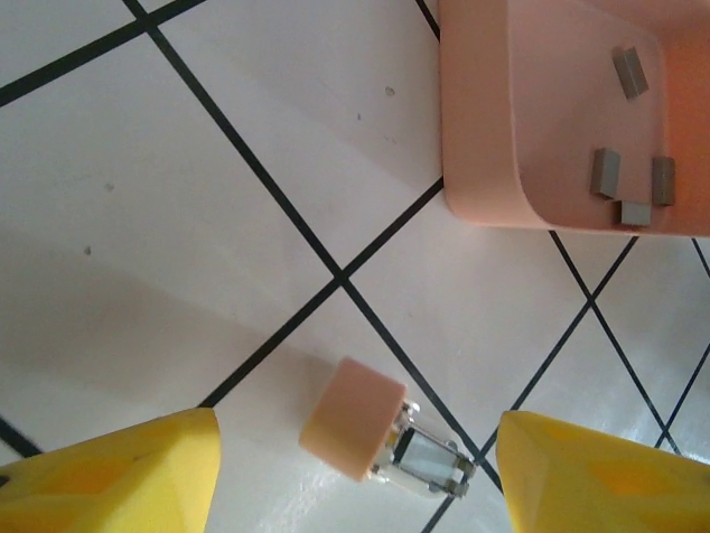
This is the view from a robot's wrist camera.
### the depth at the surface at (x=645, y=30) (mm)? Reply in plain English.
Approximately 248 mm.

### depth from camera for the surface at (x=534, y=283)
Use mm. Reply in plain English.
206 mm.

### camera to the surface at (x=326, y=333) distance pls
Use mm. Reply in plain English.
The camera is 156 mm from the surface at (x=326, y=333).

